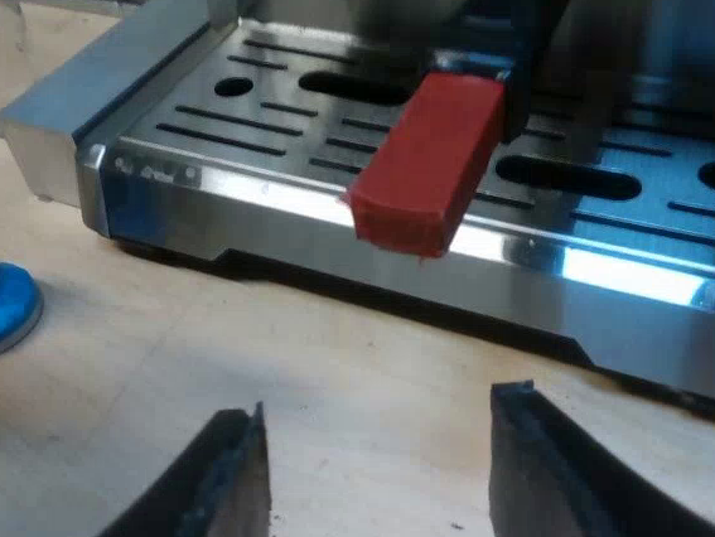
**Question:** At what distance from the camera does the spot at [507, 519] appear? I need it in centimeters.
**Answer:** 11.9

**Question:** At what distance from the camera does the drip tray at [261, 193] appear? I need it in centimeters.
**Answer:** 32.0

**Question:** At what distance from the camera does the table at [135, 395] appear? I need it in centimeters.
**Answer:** 31.7

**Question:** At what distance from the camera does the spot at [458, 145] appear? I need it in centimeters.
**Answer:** 16.7

